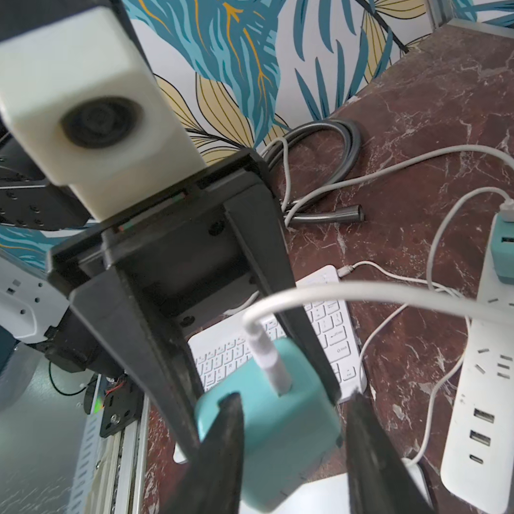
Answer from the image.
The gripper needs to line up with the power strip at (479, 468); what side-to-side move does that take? 12.4cm to the right
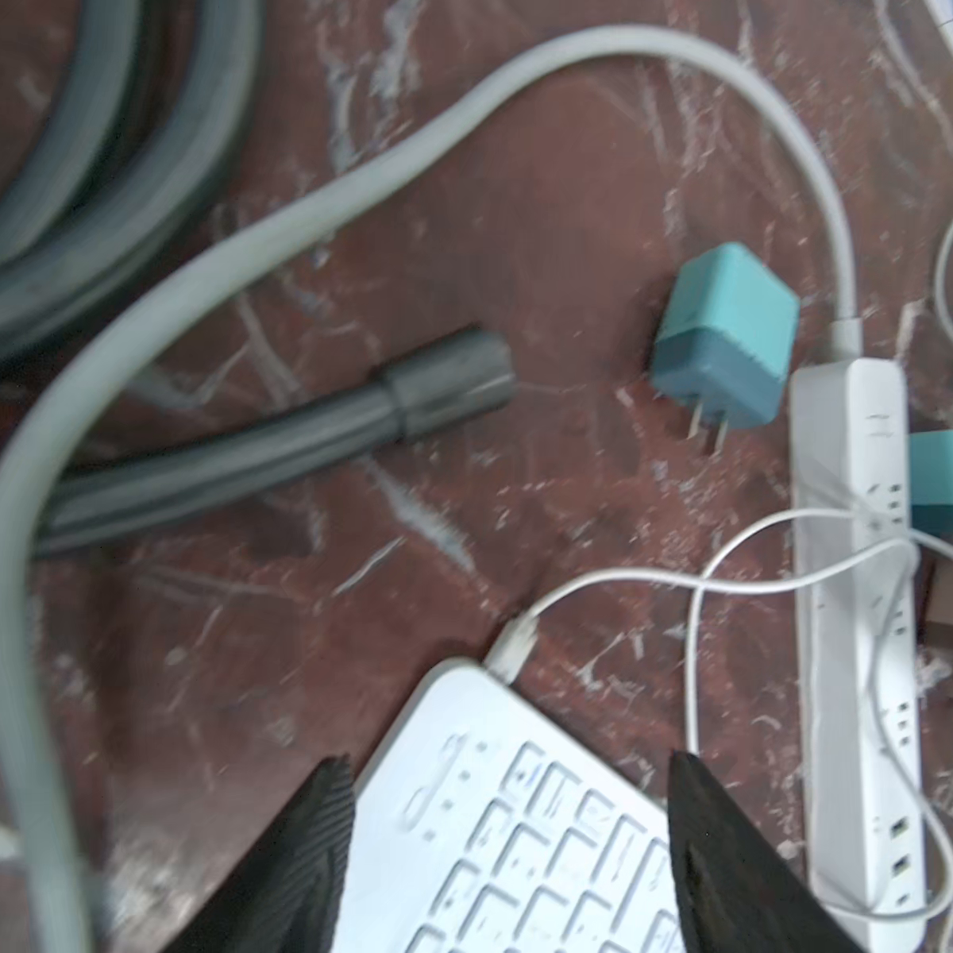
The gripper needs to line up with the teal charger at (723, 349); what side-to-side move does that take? 6.8cm to the right
